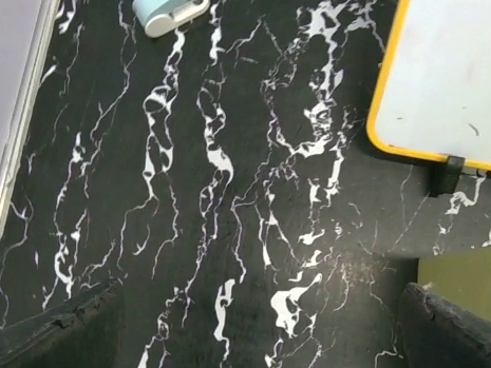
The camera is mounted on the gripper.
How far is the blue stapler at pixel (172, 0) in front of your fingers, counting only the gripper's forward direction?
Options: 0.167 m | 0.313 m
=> 0.313 m
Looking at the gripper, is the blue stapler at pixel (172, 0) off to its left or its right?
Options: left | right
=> left
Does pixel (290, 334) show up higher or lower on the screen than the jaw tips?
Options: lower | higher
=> lower
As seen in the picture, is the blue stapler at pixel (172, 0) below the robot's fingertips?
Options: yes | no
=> no
